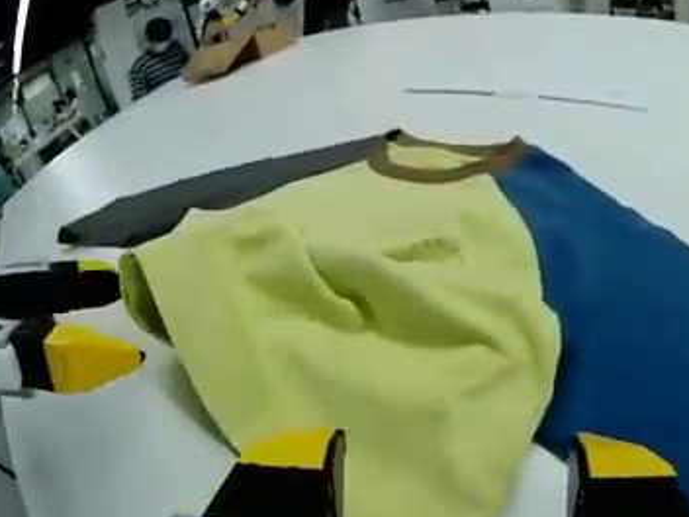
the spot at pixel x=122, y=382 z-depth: 227 mm
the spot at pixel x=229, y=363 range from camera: 195 mm
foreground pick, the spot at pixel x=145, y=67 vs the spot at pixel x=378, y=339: The spot at pixel x=378, y=339
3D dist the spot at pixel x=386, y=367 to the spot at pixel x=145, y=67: 3071 mm
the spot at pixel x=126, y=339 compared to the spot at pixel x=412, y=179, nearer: The spot at pixel x=126, y=339
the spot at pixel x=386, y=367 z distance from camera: 170 mm
